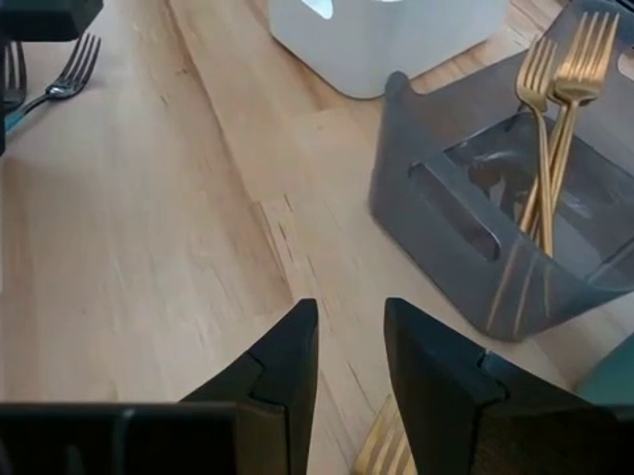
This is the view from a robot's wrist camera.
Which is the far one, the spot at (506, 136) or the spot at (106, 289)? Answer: The spot at (506, 136)
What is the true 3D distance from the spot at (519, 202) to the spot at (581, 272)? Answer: 5.7 cm
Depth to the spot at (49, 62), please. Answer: 32.8 cm
